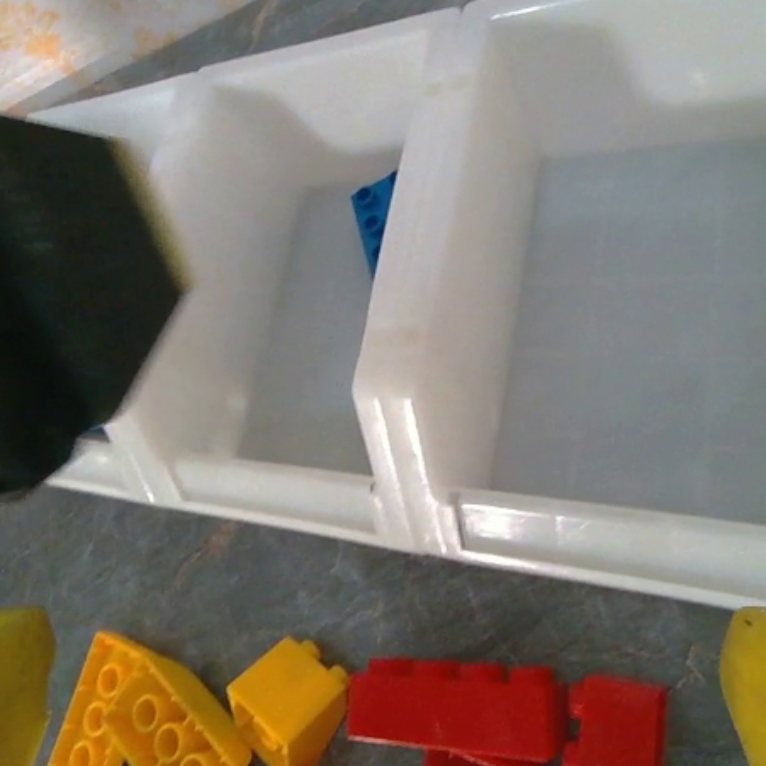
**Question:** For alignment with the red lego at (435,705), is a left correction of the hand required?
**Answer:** No.

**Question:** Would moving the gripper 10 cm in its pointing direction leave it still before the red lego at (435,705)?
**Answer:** No.

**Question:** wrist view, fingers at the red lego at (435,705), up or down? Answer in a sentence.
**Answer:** To point straight at the red lego at (435,705), the robot's hand shifts in its camera picture down.

